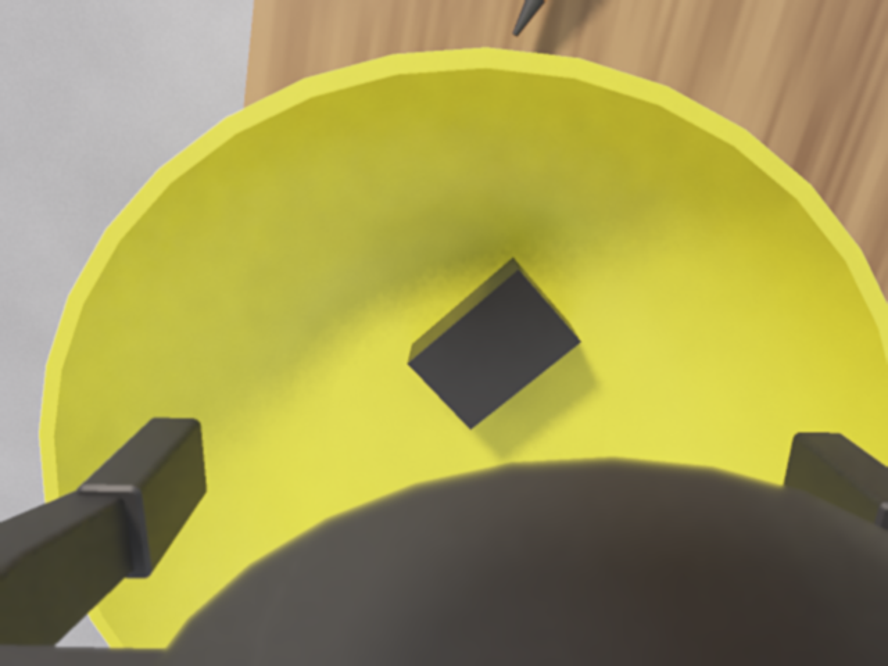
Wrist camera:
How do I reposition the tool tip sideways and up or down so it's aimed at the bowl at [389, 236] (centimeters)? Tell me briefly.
The offset is 2.1 centimeters left and 2.8 centimeters up.
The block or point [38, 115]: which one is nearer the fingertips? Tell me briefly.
That would be the block.
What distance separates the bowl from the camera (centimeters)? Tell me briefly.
Close to 14.5 centimeters.
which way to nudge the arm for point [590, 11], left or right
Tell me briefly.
It's right for point [590, 11].
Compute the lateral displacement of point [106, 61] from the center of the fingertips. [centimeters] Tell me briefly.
That's 8.7 centimeters left.
